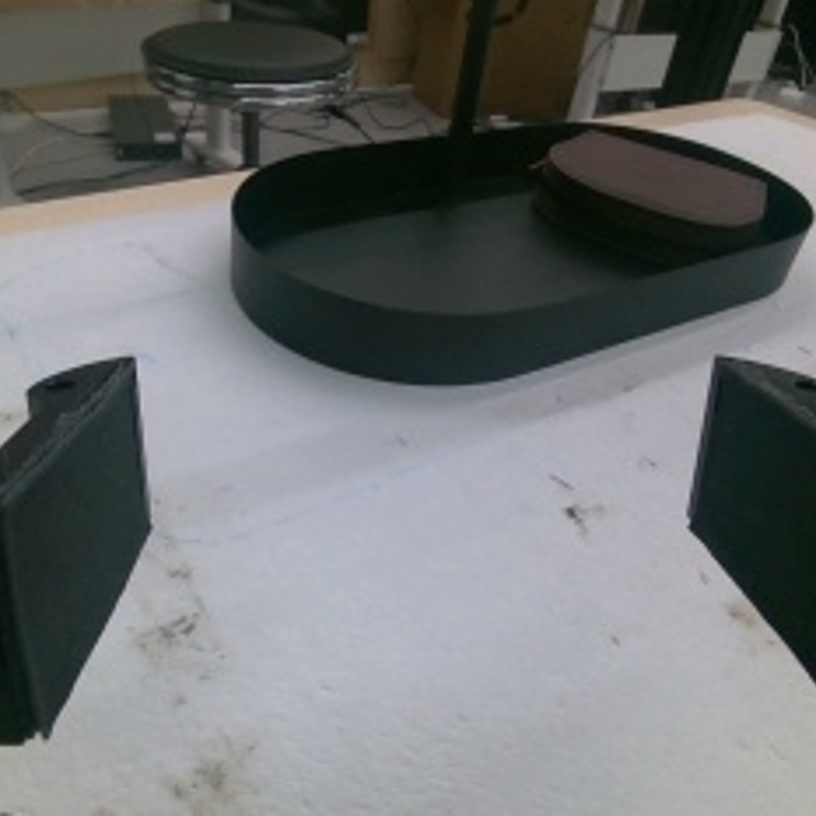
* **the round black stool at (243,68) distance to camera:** 103 cm
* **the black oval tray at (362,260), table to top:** 3 cm
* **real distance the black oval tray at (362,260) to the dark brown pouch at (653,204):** 14 cm
